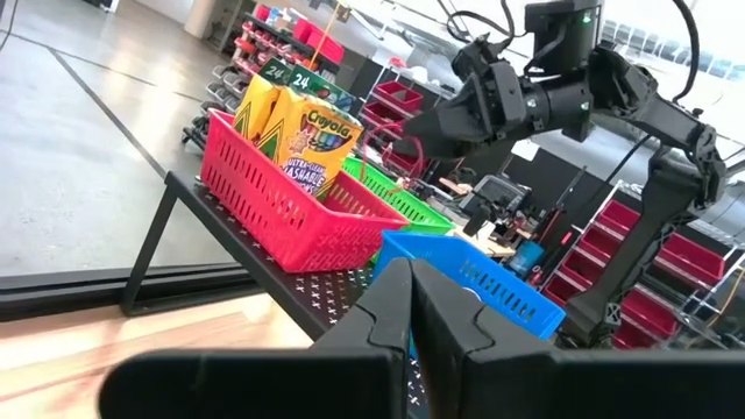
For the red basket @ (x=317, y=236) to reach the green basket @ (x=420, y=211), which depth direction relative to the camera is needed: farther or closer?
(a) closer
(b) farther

b

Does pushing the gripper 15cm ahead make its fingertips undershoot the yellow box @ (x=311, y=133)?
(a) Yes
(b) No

a

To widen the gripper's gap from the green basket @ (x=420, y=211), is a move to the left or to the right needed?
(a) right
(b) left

b

